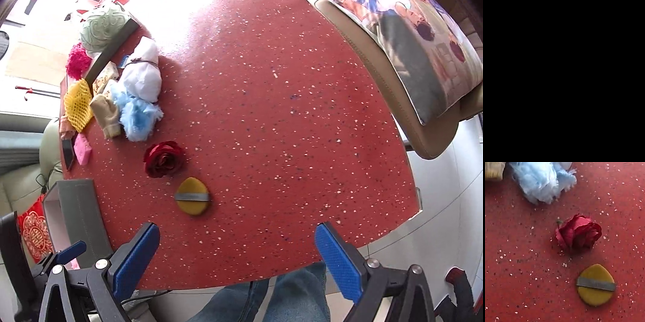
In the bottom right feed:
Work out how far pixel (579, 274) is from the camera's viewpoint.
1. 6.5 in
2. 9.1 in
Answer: 2
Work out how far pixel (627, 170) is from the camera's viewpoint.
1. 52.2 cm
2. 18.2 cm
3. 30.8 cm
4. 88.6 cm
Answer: 3
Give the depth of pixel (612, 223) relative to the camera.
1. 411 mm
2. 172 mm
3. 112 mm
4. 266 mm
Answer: 4
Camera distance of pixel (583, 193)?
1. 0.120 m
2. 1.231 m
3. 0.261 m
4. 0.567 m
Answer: 3
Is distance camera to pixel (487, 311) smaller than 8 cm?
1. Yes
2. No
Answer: 2
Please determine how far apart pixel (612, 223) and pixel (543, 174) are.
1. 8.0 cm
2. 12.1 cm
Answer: 2
